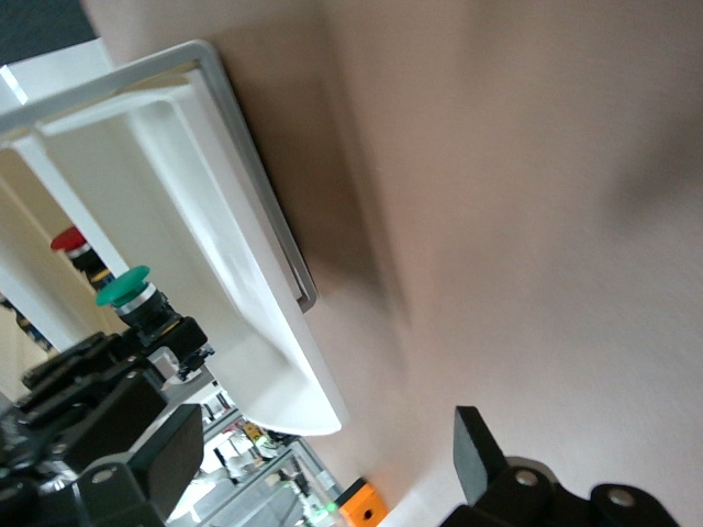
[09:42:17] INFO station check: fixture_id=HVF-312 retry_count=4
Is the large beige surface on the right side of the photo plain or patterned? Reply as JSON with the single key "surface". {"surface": "plain"}
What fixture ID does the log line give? HVF-312
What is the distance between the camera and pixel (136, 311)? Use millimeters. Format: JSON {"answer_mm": 322}
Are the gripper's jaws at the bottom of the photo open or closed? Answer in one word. Open
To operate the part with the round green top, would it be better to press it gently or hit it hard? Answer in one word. Gently
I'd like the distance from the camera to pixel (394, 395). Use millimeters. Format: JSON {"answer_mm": 454}
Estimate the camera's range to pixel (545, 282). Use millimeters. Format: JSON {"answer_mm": 199}
